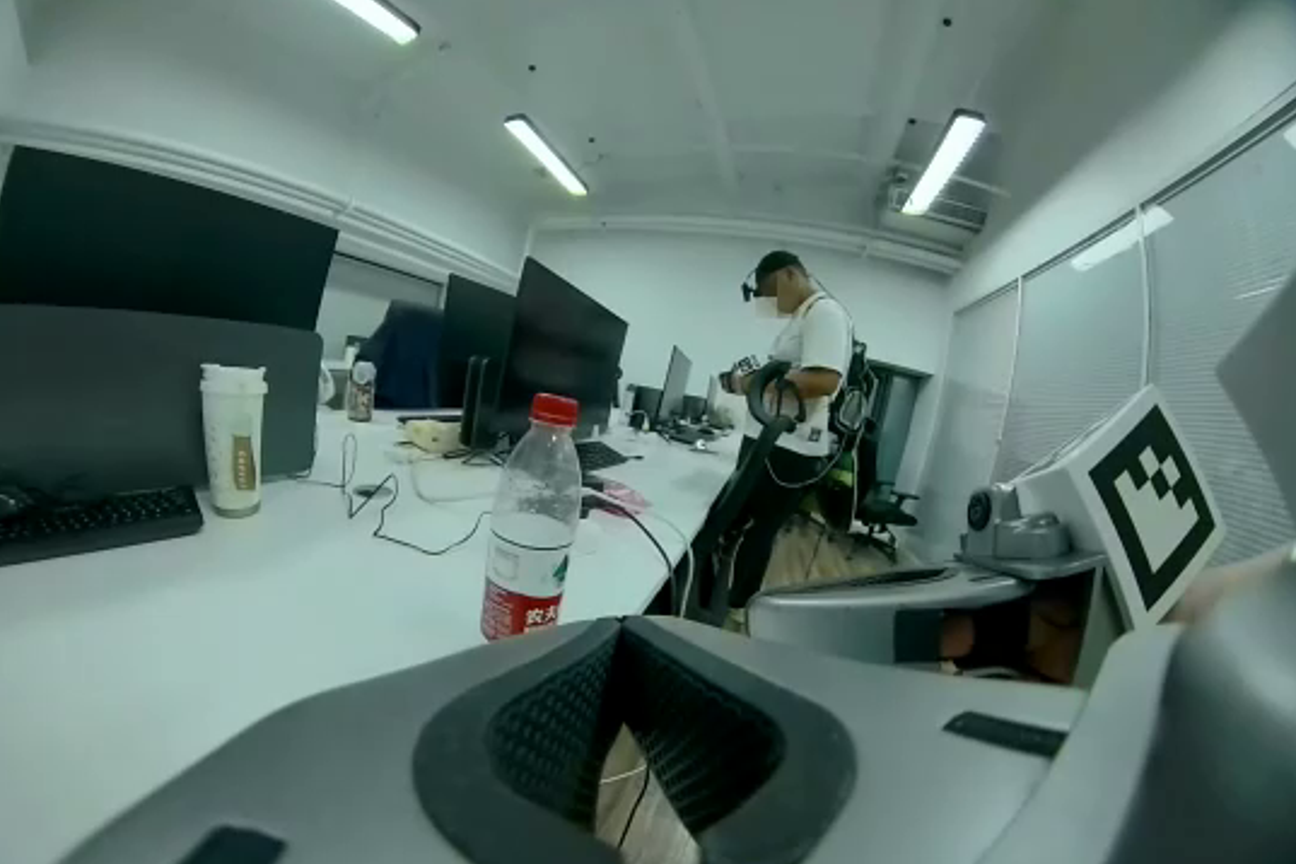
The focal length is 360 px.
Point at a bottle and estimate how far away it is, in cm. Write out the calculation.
Location: (527, 534)
Endpoints: (493, 513), (574, 526)
Size in pixels = √((574 - 493)² + (526 - 513)²) = 82 px
Real size ≈ 5.8 cm
Depth = focal length · real size / size in pixels = 360 · 5.8 / 82 = 25.5 cm
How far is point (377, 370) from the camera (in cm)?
122.1
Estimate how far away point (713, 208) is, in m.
3.347
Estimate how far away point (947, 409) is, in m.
2.573
